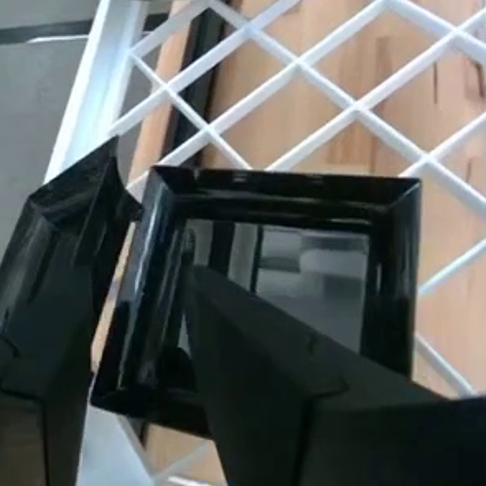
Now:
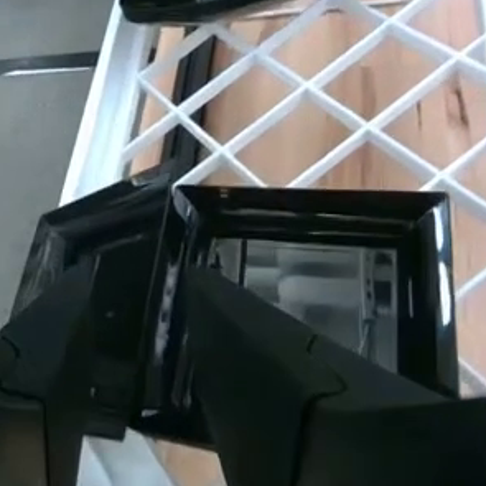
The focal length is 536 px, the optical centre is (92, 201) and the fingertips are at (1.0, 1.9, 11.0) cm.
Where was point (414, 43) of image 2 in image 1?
[412, 17]
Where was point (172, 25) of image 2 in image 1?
out of view
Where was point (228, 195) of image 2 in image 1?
[202, 177]
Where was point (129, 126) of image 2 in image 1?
[119, 103]
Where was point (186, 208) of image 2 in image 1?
[162, 189]
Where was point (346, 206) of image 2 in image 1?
[320, 191]
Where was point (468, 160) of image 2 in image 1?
[456, 142]
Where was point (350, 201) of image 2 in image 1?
[323, 186]
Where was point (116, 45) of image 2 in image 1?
[107, 20]
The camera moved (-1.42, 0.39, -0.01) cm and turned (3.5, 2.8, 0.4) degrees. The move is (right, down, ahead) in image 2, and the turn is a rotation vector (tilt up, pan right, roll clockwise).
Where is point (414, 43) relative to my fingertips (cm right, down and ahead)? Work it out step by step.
In image 1: (412, 17)
Lens distortion: small
With the camera's turn undone = (412, 17) rotated by (-3.5, -2.8, -0.4) degrees = (371, 55)
Disparity in x = 371 - 414 = -43 px
Pixels from centre = 371 - 92 = 279 px
Depth = (focal length * move right - pixels from centre * move ahead) / disparity = (536 * (-1.42) - 279 * (-0.01)) / (-43) = (-761.12 - (-2.79)) / (-43) = -758.33 / (-43) = 17.6 cm
Right of the camera: about 10.7 cm
Down from the camera: about -5.3 cm
Offset = (right, down, depth) - fingertips = (10.7, -5.3, 17.6) - (1.0, 1.9, 11.0) = (9.7, -7.2, 6.6) cm
Would the fingertips close on that exact spot? no
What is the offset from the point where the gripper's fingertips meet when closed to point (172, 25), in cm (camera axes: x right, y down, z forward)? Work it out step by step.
In image 1: out of view, so can't triangulate
Depth: about 19.0 cm
Right of the camera = (x - centre x) * depth / focal length = (172 - 92) * 19.0 / 536 = 2.8 cm
Down from the camera = (y - centre y) * depth / focal length = (25 - 201) * 19.0 / 536 = -6.2 cm
Offset = (right, down, depth) - fingertips = (2.8, -6.2, 19.0) - (1.0, 1.9, 11.0) = (1.8, -8.1, 8.0) cm
Would the fingertips close on that exact spot? no
